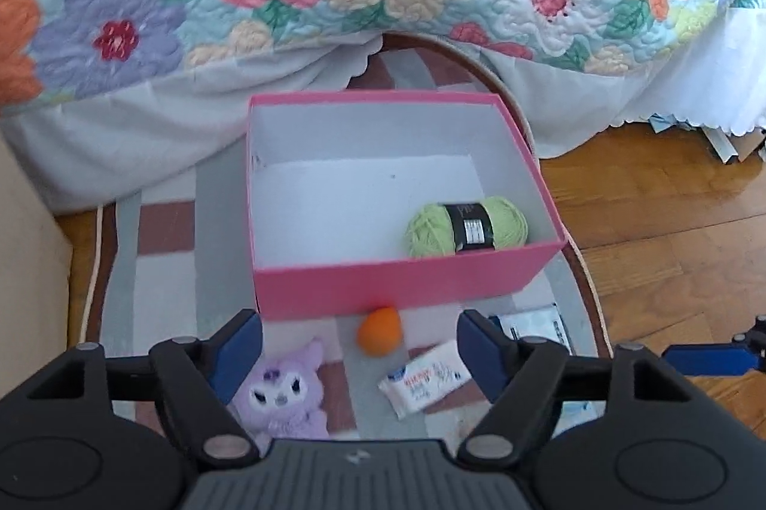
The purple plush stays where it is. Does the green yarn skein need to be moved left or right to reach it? left
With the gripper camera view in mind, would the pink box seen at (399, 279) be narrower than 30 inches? yep
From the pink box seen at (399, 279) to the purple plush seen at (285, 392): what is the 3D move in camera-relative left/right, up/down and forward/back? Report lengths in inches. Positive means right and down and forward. [-3.8, 3.7, -1.2]
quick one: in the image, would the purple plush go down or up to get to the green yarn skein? up
